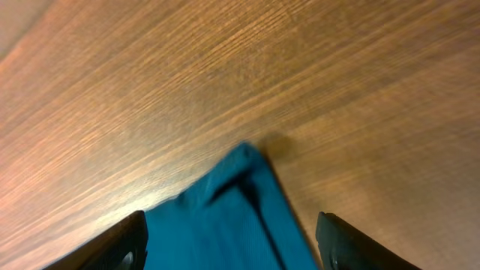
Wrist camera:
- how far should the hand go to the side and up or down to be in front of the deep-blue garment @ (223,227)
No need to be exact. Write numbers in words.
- Left eight millimetres, then down thirty-seven millimetres.
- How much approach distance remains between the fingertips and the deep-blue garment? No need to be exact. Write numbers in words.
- Thirty-four millimetres.
